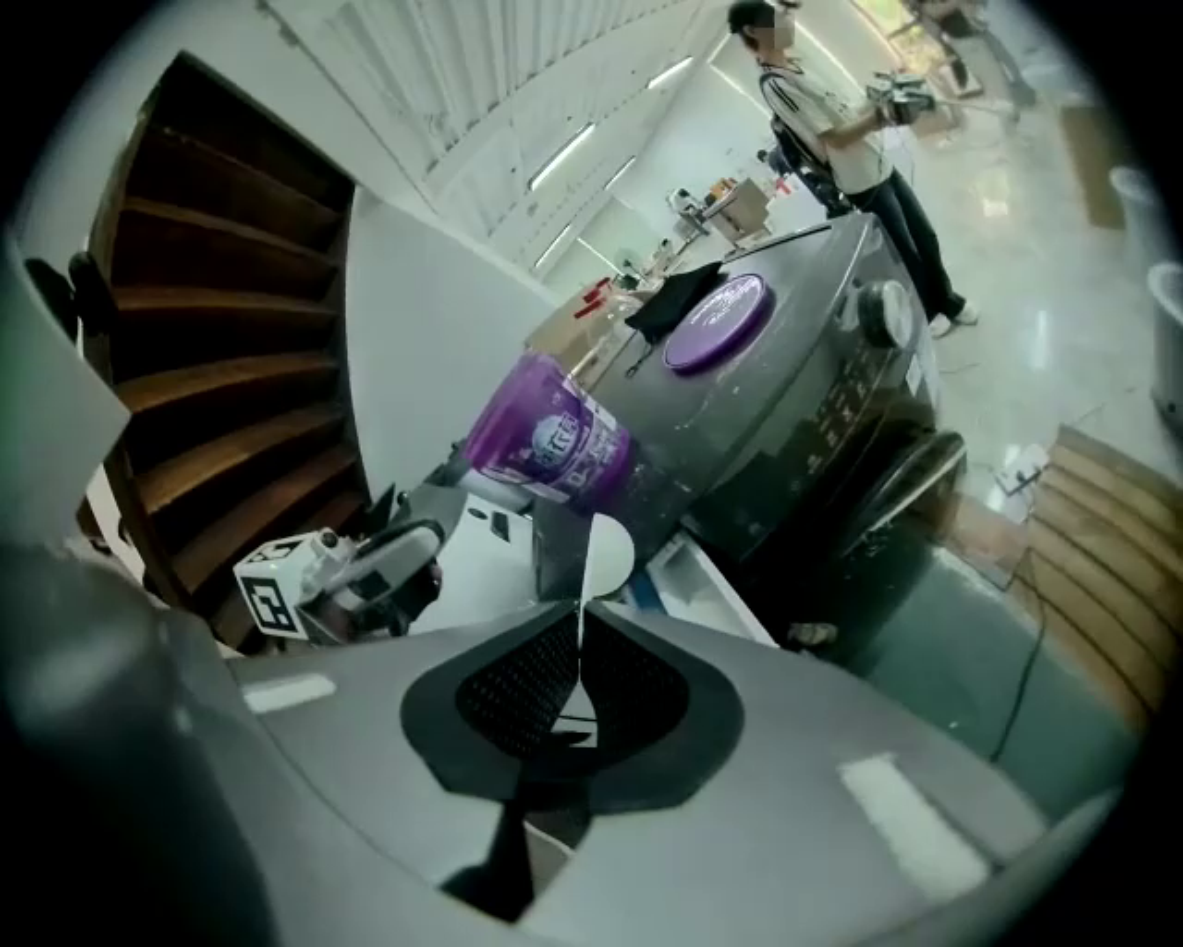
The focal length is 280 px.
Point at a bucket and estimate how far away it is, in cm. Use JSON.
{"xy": [540, 435], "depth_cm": 28.6}
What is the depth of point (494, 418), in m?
0.267
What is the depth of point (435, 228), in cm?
111.1
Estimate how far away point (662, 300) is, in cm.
53.8
